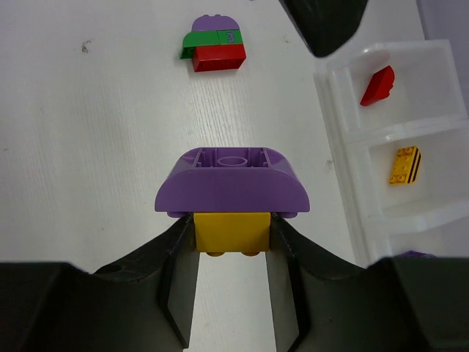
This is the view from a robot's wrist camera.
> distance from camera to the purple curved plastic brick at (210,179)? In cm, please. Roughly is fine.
11 centimetres.
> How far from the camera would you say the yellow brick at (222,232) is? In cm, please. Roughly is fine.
12 centimetres.
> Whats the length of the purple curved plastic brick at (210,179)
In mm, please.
54 millimetres.
